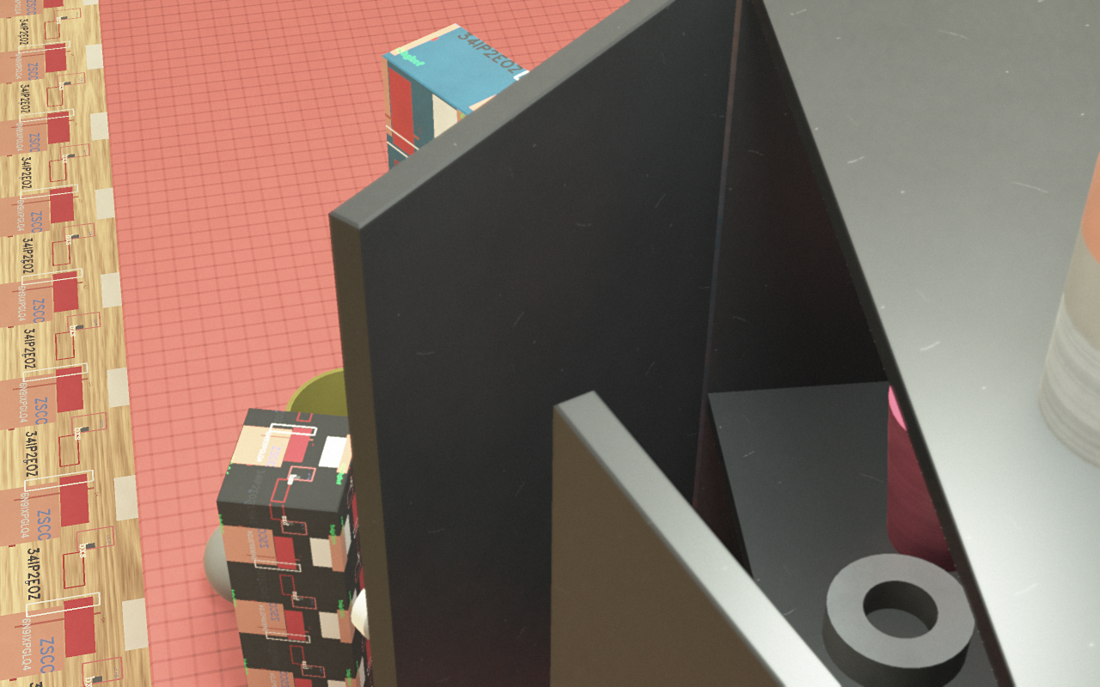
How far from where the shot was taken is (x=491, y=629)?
0.809 m

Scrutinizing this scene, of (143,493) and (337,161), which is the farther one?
(337,161)

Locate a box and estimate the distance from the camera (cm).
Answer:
(295,550), 92.3 cm

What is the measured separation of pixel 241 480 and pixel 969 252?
455 millimetres

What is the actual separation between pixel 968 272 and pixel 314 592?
0.477 m

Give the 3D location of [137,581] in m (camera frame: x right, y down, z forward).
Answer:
(-0.488, 0.282, 2.111)

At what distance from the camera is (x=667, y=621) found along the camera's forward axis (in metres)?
0.505

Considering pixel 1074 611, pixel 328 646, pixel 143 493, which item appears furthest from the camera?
pixel 143 493

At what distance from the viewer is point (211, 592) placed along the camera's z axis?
44.17 inches

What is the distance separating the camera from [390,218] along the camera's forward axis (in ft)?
1.980

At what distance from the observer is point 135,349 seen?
1291 mm

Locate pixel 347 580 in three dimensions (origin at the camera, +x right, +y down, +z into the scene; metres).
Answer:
(-0.107, 0.125, 0.942)

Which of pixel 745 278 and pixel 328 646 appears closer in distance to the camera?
pixel 745 278

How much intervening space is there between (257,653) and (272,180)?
554 millimetres

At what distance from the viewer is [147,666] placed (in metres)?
2.018

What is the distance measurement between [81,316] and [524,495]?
180.8 cm

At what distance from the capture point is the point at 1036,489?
50.3 centimetres

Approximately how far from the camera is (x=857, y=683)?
75.5 centimetres
